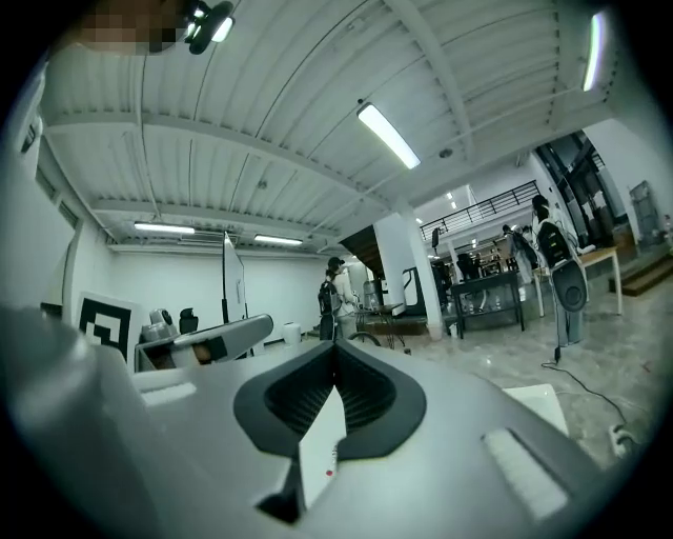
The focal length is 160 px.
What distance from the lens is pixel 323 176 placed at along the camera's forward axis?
2051 millimetres

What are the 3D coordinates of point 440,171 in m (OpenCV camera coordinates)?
(1.905, -1.742, 2.371)

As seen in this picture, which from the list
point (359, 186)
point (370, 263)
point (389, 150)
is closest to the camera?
point (389, 150)

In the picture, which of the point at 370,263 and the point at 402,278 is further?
the point at 370,263

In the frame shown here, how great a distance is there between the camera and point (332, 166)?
2.12 metres

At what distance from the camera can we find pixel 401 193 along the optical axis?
300.6cm

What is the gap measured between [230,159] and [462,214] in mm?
8484

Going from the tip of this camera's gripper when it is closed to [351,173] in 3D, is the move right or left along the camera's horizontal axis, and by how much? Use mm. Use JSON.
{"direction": "right", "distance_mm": 245}

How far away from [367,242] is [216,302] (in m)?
4.45

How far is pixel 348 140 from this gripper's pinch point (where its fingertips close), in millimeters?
2283

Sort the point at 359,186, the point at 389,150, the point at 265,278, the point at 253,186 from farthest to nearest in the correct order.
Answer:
the point at 265,278, the point at 359,186, the point at 253,186, the point at 389,150

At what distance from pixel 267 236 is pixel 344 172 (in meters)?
2.07

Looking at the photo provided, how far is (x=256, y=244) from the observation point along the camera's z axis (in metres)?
4.26

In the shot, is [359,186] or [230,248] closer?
[230,248]

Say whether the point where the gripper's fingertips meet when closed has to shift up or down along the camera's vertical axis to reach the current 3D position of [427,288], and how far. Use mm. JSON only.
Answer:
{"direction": "down", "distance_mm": 370}

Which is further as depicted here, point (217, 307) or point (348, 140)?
point (217, 307)

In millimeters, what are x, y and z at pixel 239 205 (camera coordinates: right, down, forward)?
(-1765, -1082, 2516)

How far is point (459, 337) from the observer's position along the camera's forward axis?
2.00m

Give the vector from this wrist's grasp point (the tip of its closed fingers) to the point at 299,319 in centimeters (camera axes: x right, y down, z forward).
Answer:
(-112.4, 157.3, 446.9)

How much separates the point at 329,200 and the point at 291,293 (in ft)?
9.70

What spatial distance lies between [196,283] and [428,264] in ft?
17.08

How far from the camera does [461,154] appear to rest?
6.331 feet

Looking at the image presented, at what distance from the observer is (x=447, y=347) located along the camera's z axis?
6.071 ft

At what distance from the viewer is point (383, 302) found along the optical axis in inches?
165.73

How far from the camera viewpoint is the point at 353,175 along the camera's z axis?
92.95 inches

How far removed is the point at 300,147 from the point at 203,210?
2071 mm

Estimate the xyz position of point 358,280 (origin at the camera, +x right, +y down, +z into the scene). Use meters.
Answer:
(0.821, 0.578, 6.047)
